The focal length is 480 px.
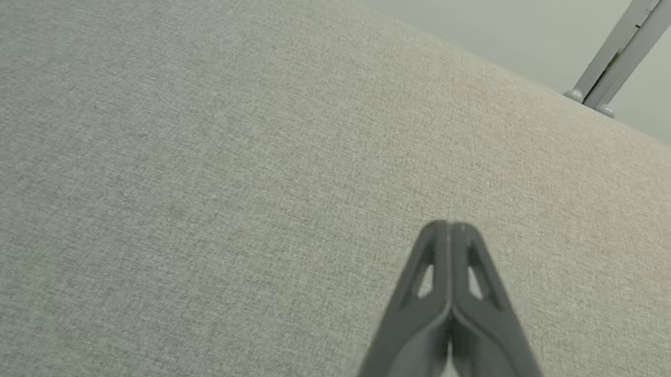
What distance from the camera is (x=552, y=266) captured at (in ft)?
0.894

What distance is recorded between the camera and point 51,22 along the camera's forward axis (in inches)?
13.05

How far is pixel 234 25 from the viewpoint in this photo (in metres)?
0.375

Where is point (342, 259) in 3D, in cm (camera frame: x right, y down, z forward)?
(0.4, 3.6, 24.4)

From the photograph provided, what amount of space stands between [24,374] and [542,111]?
16.05 inches

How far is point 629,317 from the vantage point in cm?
26.0

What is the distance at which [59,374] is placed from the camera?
0.191 m

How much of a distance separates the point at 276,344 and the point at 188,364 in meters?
0.035

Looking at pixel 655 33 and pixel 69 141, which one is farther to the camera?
pixel 655 33

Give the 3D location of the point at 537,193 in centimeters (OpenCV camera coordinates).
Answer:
(14.3, 0.3, 31.8)

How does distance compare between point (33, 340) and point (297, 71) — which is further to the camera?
point (297, 71)

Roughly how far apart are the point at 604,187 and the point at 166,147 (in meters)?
0.310

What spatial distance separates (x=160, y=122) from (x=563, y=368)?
0.833 feet

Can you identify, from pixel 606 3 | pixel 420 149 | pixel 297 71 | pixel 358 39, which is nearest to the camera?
pixel 420 149

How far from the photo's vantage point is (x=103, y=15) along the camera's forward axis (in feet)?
1.137

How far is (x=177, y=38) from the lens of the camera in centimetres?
34.4

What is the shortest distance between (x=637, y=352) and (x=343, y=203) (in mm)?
191

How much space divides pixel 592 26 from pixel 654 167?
44.8 centimetres

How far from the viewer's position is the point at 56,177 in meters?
0.245

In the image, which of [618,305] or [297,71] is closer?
[618,305]

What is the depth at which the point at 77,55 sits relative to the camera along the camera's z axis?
0.310 m

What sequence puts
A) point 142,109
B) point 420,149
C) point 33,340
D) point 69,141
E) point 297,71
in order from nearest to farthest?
point 33,340 < point 69,141 < point 142,109 < point 420,149 < point 297,71

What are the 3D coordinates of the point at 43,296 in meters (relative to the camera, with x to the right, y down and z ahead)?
(-0.112, 0.043, 0.208)
